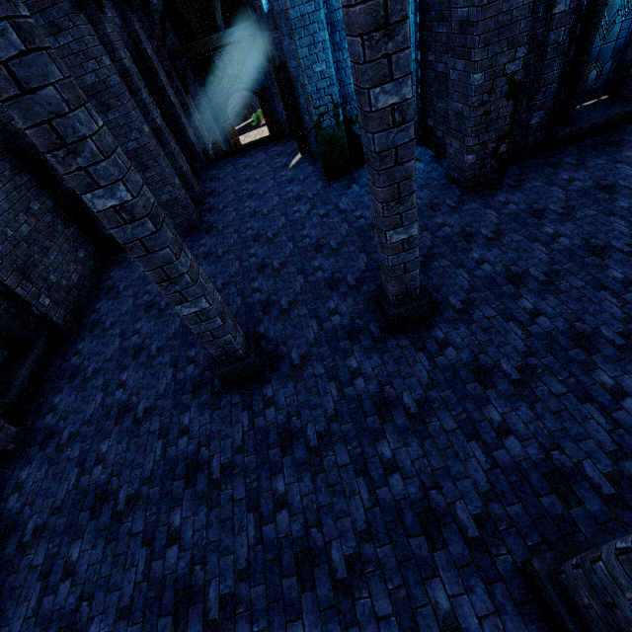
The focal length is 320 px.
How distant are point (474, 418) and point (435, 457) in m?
0.76

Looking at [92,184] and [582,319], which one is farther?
[582,319]

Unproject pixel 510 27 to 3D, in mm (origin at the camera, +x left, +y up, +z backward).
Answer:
(-3507, 5220, -5711)

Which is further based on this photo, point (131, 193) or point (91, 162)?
point (131, 193)

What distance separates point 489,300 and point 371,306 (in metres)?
2.01

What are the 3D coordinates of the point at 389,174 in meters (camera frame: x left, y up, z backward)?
(-0.86, 1.65, -3.68)

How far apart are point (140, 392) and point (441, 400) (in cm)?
541

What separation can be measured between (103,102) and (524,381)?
10668 mm

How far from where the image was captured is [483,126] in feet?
22.4

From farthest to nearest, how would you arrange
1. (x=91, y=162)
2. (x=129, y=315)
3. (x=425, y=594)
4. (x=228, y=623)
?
(x=129, y=315), (x=228, y=623), (x=425, y=594), (x=91, y=162)

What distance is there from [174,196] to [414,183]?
8103mm

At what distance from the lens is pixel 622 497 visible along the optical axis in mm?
3307

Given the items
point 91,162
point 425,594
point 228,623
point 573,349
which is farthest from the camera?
point 573,349

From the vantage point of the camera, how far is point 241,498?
4.28 meters

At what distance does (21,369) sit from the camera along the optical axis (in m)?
6.60

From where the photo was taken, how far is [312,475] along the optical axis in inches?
167

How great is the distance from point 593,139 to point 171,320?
11.3m

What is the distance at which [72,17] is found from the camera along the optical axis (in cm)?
668

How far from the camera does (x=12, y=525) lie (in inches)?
192

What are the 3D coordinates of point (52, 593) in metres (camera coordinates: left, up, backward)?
(3.40, -3.59, -4.08)

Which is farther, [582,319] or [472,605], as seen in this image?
[582,319]

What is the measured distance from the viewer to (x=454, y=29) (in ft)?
20.5

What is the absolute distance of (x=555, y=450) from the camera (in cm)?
373
